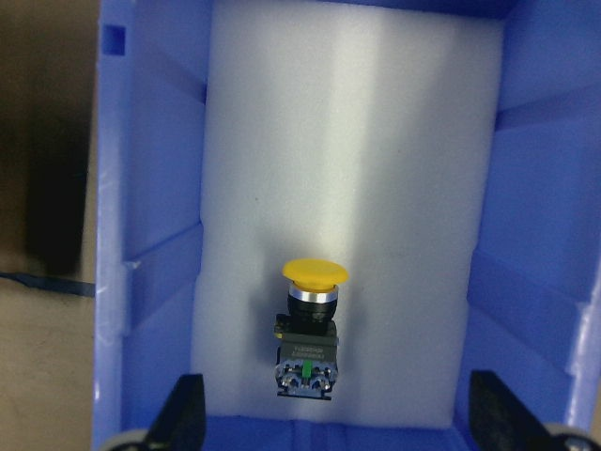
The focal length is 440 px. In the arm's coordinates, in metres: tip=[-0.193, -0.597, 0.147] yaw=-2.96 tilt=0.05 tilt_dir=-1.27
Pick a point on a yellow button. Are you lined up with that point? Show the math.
Yellow button: at (312, 274)
Where the gripper would land: (324, 317)
Gap right in the image ≈ -0.006 m
Gap up in the image ≈ 0.023 m
Image right, in the arm's axes = (cos(yaw), sin(yaw)) = (cos(-2.96), sin(-2.96)) = (-0.984, -0.181)
Image up, in the arm's axes = (-sin(yaw), cos(yaw)) = (0.181, -0.984)
Move = gap right × image right + gap up × image up = -0.006 × (-0.984, -0.181) + 0.023 × (0.181, -0.984) = (0.010, -0.022) m
Target = tip + move = (-0.193, -0.597) + (0.010, -0.022) = (-0.183, -0.619) m
Length of the move = √(0.010² + (-0.022)²) = 0.024 m
Lined up (within 0.02 m)? 0.024 ≥ 0.02, so no
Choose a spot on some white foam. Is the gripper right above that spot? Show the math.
White foam: at (351, 113)
Where the gripper would land: (324, 317)
Gap right in the image ≈ 0.020 m
Gap up in the image ≈ 0.118 m
Image right, in the arm's axes = (cos(yaw), sin(yaw)) = (cos(-2.96), sin(-2.96)) = (-0.984, -0.181)
Image up, in the arm's axes = (-sin(yaw), cos(yaw)) = (0.181, -0.984)
Move = gap right × image right + gap up × image up = 0.020 × (-0.984, -0.181) + 0.118 × (0.181, -0.984) = (0.002, -0.120) m
Target = tip + move = (-0.193, -0.597) + (0.002, -0.120) = (-0.191, -0.717) m
Length of the move = √(0.002² + (-0.120)²) = 0.120 m
Lined up (within 0.02 m)? 0.120 ≥ 0.02, so no
